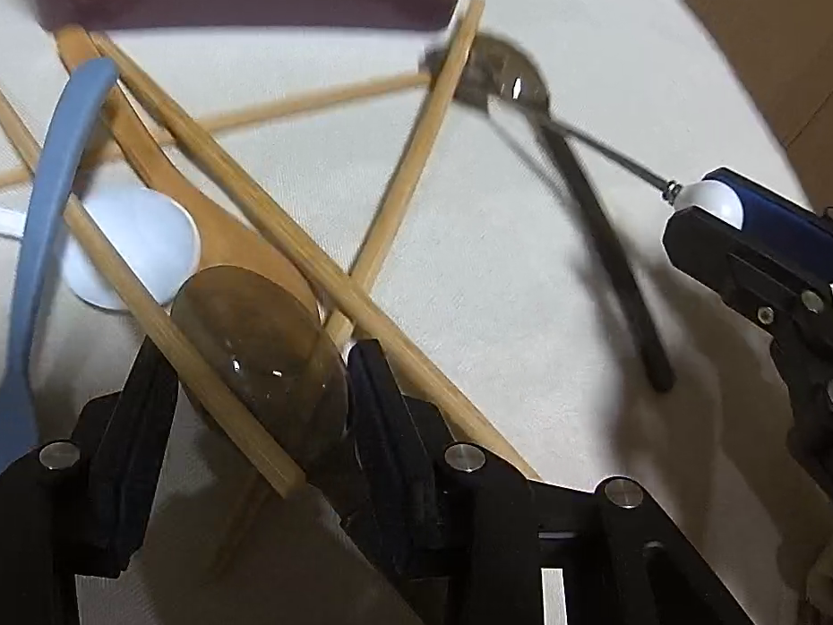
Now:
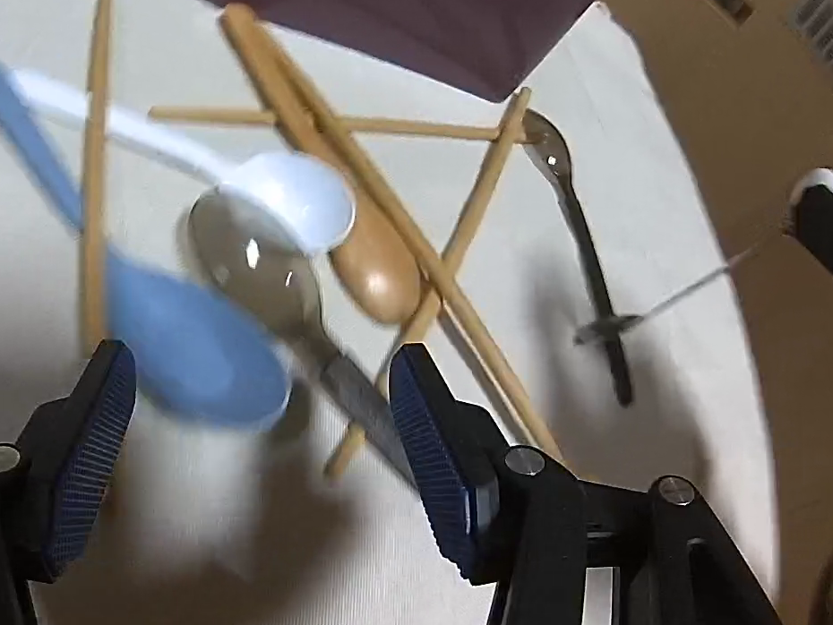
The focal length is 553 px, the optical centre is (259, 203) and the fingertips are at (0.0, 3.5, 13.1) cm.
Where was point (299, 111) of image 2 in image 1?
[146, 131]
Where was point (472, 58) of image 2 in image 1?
out of view
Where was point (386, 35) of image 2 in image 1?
out of view
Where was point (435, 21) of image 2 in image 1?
out of view
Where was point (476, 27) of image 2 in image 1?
out of view
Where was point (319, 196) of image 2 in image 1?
[159, 235]
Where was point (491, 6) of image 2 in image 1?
out of view
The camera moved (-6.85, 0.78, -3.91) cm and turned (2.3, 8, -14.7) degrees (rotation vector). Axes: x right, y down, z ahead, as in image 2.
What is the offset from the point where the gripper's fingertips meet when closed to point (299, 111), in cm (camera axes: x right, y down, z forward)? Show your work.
Match in image 1: (146, 131)
Lens distortion: small
Corrected for the turn = (146, 131) rotated by (-2.3, -8, 14.7) degrees = (85, 114)
Shift in x = 85 - 299 = -214 px
Pixels from centre = 85 - 259 = -174 px
Depth = (focal length × move right - pixels from centre × move ahead) / shift = (553 × (-6.85) - (-174) × (-3.91)) / (-214) = (-3788.05 - 680.34) / (-214) = -4468.39 / (-214) = 20.9 cm
Right of the camera = (x - centre x) × depth / focal length = (299 - 259) × 20.9 / 553 = 1.5 cm
Down from the camera = (y - centre y) × depth / focal length = (111 - 203) × 20.9 / 553 = -3.5 cm
From the fingertips = (right, down, depth) - fingertips = (1.5, -3.5, 20.9) - (0.0, 3.5, 13.1) = (1.5, -7.0, 7.8) cm
If I closed now, would that point be between the fingertips? no
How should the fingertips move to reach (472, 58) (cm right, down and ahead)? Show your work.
Match in image 1: out of view, so can't triangulate
Depth ≈ 25.3 cm
Right of the camera ≈ 10.5 cm
Down from the camera ≈ -7.2 cm
From the fingertips = (right, down, depth) - fingertips = (10.5, -7.2, 25.3) - (0.0, 3.5, 13.1) = (10.5, -10.7, 12.2) cm
If I closed now, would that point be between the fingertips? no
